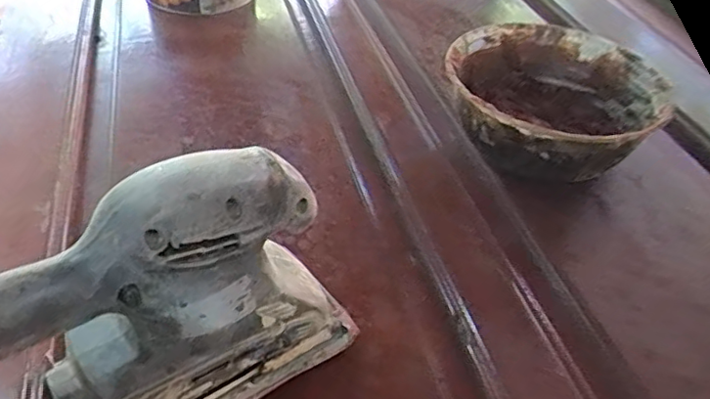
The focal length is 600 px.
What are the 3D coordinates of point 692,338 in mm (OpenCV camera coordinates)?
(258, 106, 458)

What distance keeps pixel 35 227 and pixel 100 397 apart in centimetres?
21.9

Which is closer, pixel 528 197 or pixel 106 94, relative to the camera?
pixel 528 197

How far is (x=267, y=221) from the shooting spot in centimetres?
32.6

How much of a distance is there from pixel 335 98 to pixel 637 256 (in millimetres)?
349

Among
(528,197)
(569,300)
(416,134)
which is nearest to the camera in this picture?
(569,300)

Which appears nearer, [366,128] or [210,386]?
[210,386]

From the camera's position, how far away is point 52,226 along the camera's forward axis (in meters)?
0.490

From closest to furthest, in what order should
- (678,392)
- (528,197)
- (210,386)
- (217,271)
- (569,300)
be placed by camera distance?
1. (217,271)
2. (210,386)
3. (678,392)
4. (569,300)
5. (528,197)

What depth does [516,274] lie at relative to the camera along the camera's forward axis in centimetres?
48.9

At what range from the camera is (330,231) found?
1.663ft

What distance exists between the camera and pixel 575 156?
0.527 m

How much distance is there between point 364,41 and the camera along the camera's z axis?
0.768 m

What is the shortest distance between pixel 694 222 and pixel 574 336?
0.208 metres

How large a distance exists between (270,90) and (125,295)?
391mm

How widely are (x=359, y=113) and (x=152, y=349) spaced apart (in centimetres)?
37.7

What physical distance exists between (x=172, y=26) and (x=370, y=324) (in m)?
0.546

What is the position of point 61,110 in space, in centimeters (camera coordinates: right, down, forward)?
(-30.2, -9.1, 61.8)

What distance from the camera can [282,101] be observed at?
2.111ft

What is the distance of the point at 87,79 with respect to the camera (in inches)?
26.54

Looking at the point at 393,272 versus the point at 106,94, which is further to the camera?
the point at 106,94

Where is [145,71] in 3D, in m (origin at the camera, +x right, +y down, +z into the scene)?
(-0.241, -0.146, 0.689)

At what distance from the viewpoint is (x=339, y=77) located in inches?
27.84
